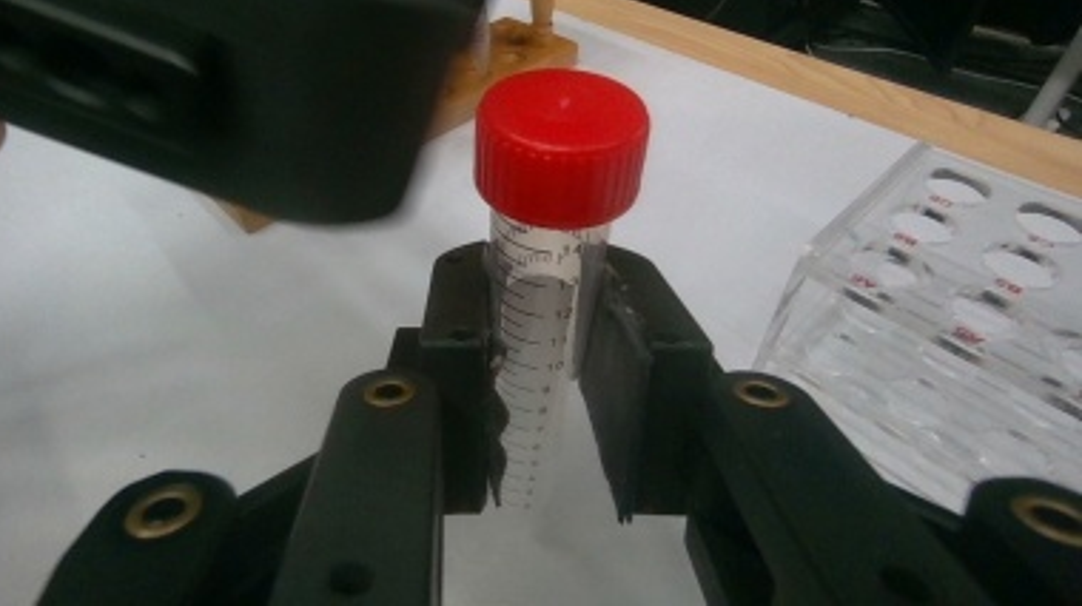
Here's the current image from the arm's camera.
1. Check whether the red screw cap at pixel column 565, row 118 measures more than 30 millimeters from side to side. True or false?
False.
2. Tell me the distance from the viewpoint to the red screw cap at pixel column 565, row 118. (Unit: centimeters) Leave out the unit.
6.1
